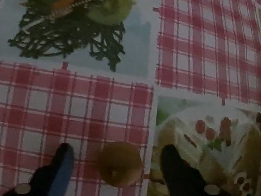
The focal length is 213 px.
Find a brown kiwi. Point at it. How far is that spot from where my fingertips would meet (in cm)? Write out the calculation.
Where the fingertips would meet: at (114, 146), depth ≈ 13.1 cm
Brown kiwi: at (120, 164), depth ≈ 11.3 cm
Ahead = object depth - fingertip depth = 11.3 - 13.1 = -1.8 cm
Right of the fingertips ≈ 0.3 cm
Down from the fingertips ≈ 0.5 cm
Straight-line distance = √(ahead² + right² + down²) = √((-1.8)² + 0.3² + 0.5²) = 1.9 cm
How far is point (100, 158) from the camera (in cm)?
11.8
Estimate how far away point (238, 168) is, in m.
0.153
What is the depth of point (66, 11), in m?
0.147
